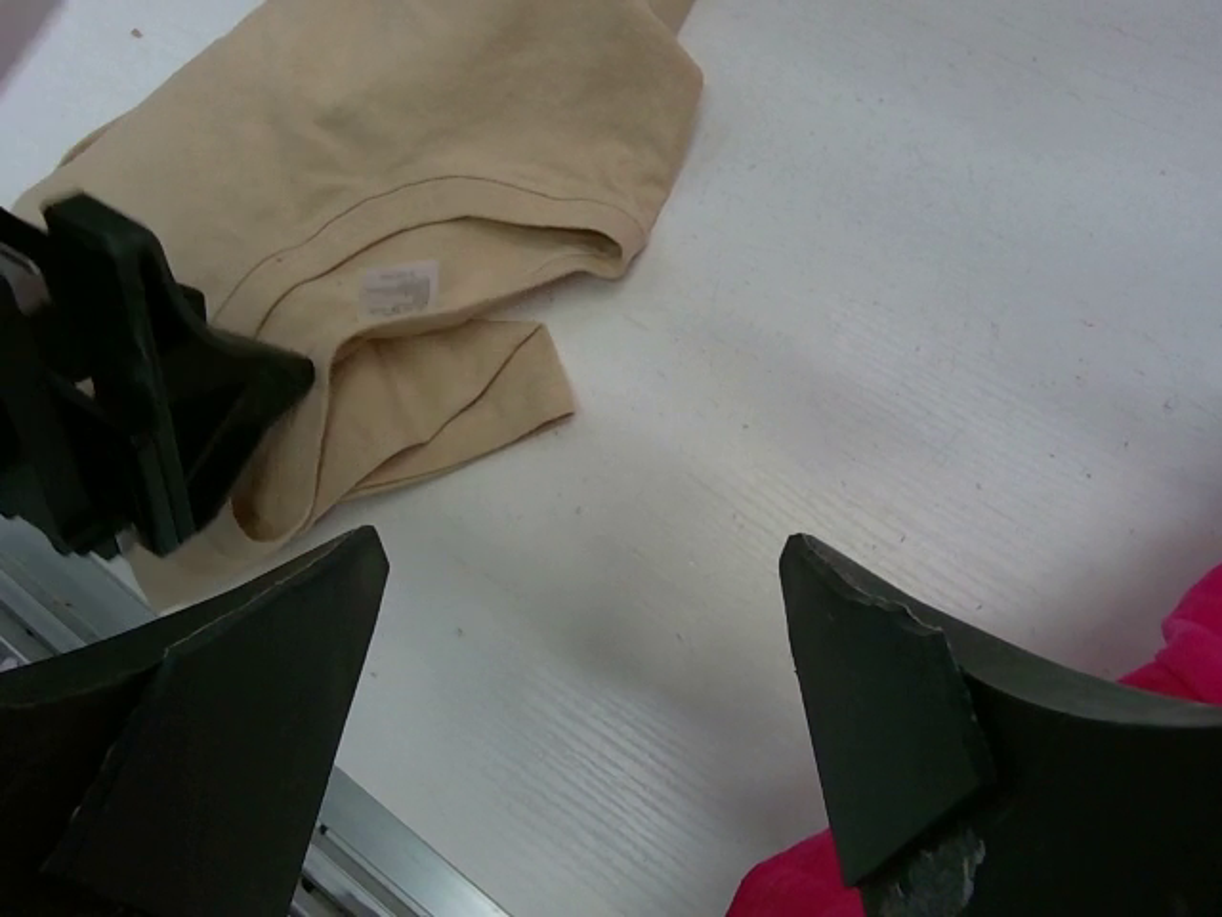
Input: Is the white care label's width under 6.3 centimetres? Reply YES or NO.
Output: YES.
Input: Would you say the white care label or the magenta-red garment at (795, 883) is farther from the camera?
Output: The white care label is the farther one.
